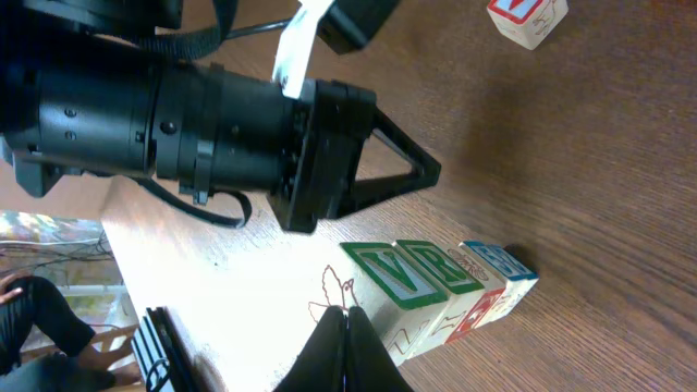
Comparing how far the point at (x=677, y=347) and the point at (x=245, y=363) are from the camera, the farther is the point at (x=245, y=363).
The distance from the point at (x=297, y=282) to the point at (x=245, y=363) is 107 mm.
The actual distance between the point at (x=603, y=224) and the point at (x=61, y=246) is close to 2654 mm.
The range offset of the point at (x=625, y=180) beyond the point at (x=204, y=43) is 32 mm.
The distance between the lens and the point at (x=61, y=246) is 2086 mm.
Seen from the camera, the point at (x=603, y=224) lies at a depth of 189 mm.
In this image, the depth of the point at (x=297, y=282) is roughly 322 mm.
